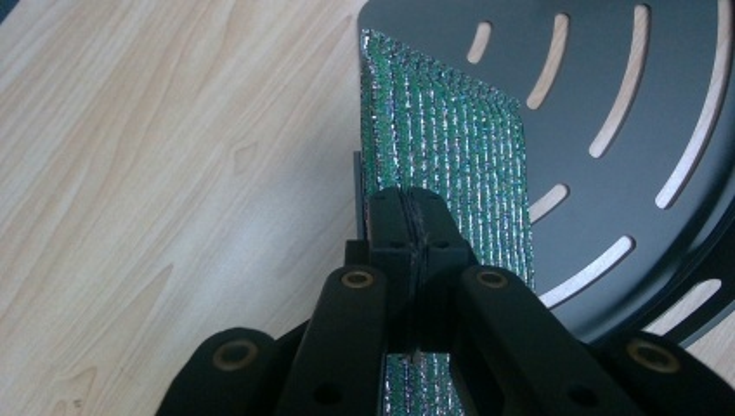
What's the distance to point (x=39, y=352) from the camera position?
The camera depth at point (x=39, y=352) is 21.6 centimetres.

Checking: how far is the board seen at (x=626, y=184) from my camera right now?
The depth of the board seen at (x=626, y=184) is 18.9 centimetres.

How far from the board seen at (x=626, y=184) is point (x=352, y=383)?
Point (x=352, y=383) and the board seen at (x=626, y=184) are 19.5 centimetres apart.

Find the depth of point (x=106, y=333).
Along the camera's viewing axis, point (x=106, y=333) is 21.3 centimetres out.

Estimate the camera's range to point (x=328, y=130).
Seen from the camera, point (x=328, y=130) lies at a depth of 21.1 centimetres.

Can you tell if point (x=683, y=23) is closer to the camera than point (x=352, y=383)? (Y/N)
N

Check whether the distance from the camera to point (x=664, y=39) exceeds 8 centimetres. (Y/N)
Y

Point (x=656, y=26) — depth?
The depth of point (x=656, y=26) is 19.5 centimetres.

